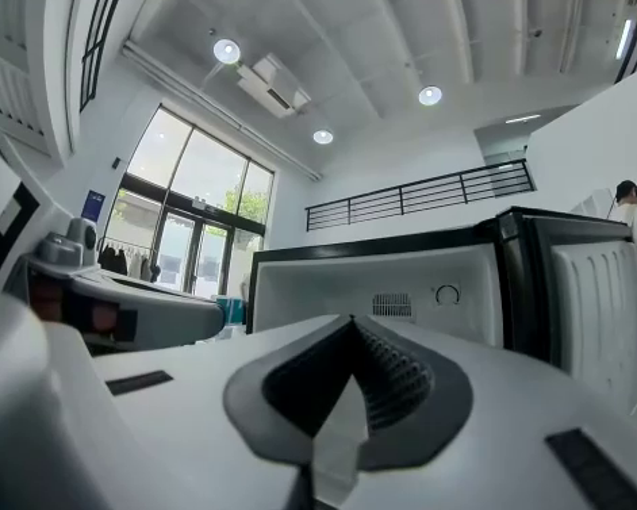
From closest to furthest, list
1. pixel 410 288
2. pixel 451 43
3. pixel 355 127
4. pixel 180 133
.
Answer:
pixel 410 288, pixel 451 43, pixel 180 133, pixel 355 127

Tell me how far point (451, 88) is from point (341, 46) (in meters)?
2.73

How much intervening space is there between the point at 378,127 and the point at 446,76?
83.76 inches

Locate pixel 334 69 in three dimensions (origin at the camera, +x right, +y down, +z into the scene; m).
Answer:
(0.187, -3.744, 3.126)

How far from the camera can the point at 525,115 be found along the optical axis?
2.23 meters

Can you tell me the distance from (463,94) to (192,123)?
20.569 ft

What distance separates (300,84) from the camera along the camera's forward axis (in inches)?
125.43

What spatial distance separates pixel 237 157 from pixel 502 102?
20.800 feet

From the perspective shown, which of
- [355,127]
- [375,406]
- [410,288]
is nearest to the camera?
[375,406]

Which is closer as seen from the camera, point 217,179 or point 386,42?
point 386,42

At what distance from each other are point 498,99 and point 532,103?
0.78 meters

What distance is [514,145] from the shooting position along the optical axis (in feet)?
8.54

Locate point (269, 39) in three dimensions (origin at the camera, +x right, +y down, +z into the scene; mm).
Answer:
(-1123, -3887, 2555)

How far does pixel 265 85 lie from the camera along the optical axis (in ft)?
10.54

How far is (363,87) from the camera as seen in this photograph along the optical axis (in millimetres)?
3493

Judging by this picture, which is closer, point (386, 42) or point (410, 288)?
point (410, 288)

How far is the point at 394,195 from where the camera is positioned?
4.06 metres

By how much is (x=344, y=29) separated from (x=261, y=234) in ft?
15.36

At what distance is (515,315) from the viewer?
0.12 m

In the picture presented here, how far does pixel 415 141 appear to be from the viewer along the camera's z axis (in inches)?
149.67

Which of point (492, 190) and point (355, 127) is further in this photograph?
point (355, 127)

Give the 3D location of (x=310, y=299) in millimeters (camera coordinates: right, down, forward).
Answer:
(-20, 108, 500)

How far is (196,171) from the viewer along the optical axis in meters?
3.87
